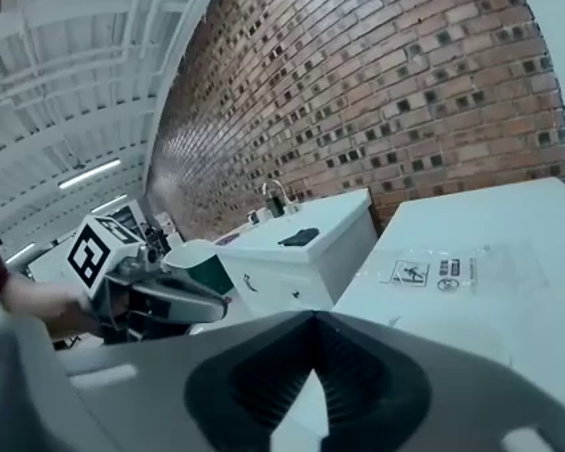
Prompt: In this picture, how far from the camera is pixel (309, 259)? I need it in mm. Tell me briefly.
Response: Pixel (309, 259) is at a depth of 624 mm.

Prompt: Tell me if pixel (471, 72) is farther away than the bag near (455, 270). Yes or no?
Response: Yes

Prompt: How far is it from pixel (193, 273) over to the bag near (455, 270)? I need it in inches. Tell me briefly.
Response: Going straight from pixel (193, 273) to the bag near (455, 270) covers 102.5 in.

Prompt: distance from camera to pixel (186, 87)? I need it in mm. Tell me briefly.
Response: The camera sees pixel (186, 87) at a depth of 1622 mm.

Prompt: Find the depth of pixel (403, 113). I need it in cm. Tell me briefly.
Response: Seen from the camera, pixel (403, 113) lies at a depth of 61.1 cm.

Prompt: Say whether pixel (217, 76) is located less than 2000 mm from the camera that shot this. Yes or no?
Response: Yes

